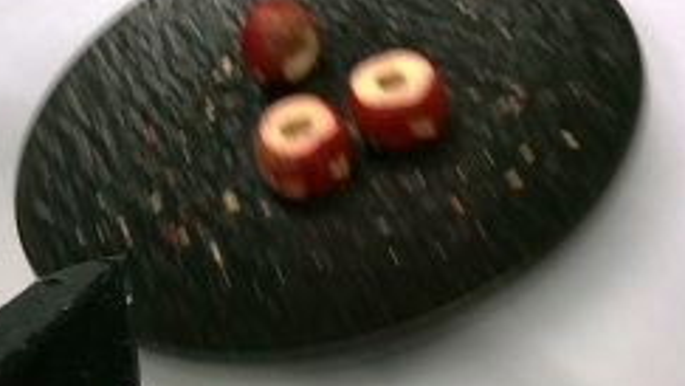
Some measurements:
The red cored fruit at <303, 147> is at a depth of 17.9 cm.
The red cored fruit at <303, 147> is roughly 2.8 cm across.
Taking depth into account, the red cored fruit at <303, 147> and the black slate plate at <269, 277> are 3.9 cm apart.
From where the picture was taken, the black slate plate at <269, 277> is about 17.1 cm away.
